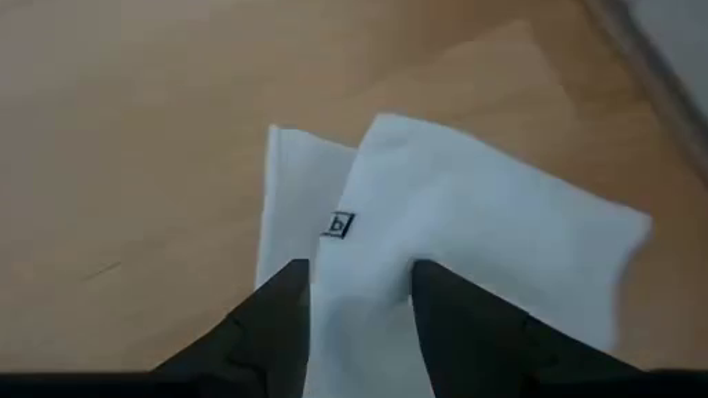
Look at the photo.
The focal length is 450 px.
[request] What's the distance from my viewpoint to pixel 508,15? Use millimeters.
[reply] 149 mm
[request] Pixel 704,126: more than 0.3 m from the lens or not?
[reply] no
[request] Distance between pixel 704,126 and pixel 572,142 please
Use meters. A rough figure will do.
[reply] 0.04 m
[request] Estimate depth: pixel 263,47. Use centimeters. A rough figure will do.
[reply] 14 cm
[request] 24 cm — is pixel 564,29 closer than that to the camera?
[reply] yes
